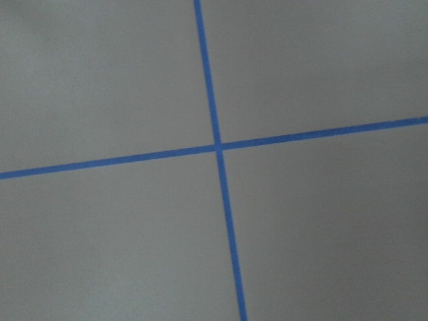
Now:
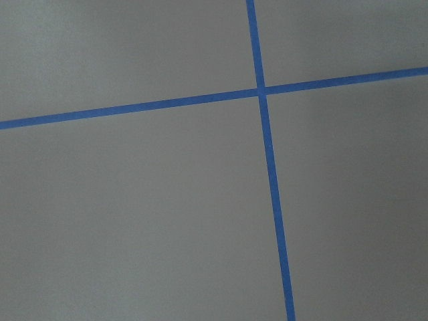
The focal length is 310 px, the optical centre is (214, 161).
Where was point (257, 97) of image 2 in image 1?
[214, 153]
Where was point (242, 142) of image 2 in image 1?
[201, 193]
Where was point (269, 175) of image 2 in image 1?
[226, 223]
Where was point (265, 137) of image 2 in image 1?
[222, 188]
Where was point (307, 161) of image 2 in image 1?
[260, 210]
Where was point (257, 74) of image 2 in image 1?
[214, 132]
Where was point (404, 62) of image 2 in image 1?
[349, 118]
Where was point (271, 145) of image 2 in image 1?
[227, 196]
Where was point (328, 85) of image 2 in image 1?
[278, 141]
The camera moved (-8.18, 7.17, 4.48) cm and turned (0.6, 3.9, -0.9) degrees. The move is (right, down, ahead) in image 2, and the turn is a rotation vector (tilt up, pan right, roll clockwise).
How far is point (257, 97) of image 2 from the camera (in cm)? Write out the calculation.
Match in image 1: (214, 153)
Lens distortion: small
Corrected for the turn = (214, 153) rotated by (-0.6, -3.9, 0.9) degrees = (193, 156)
Shift in x = 193 - 257 = -64 px
Pixels from centre = 193 - 214 = -21 px
Depth = (focal length · move right - pixels from centre · move ahead) / shift = (310 · (-8.18) - (-21) · 4.48) / (-64) = (-2535.8 - (-94.08)) / (-64) = -2441.72 / (-64) = 38.2 cm
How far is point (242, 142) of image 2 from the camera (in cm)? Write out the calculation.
Match in image 1: (201, 193)
Lens distortion: small
Corrected for the turn = (201, 193) rotated by (-0.6, -3.9, 0.9) degrees = (179, 196)
Shift in x = 179 - 242 = -63 px
Pixels from centre = 179 - 214 = -35 px
Depth = (focal length · move right - pixels from centre · move ahead) / shift = (310 · (-8.18) - (-35) · 4.48) / (-63) = (-2535.8 - (-156.8)) / (-63) = -2379 / (-63) = 37.8 cm
